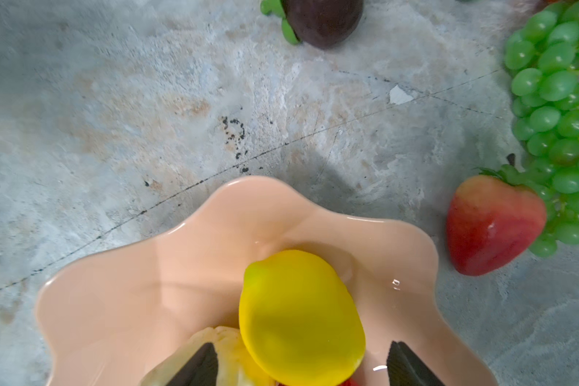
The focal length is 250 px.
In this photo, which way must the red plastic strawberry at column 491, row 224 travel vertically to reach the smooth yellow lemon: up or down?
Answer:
Down
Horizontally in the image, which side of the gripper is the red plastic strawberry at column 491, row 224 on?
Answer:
Right
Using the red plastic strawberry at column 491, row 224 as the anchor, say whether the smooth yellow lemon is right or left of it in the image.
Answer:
Left
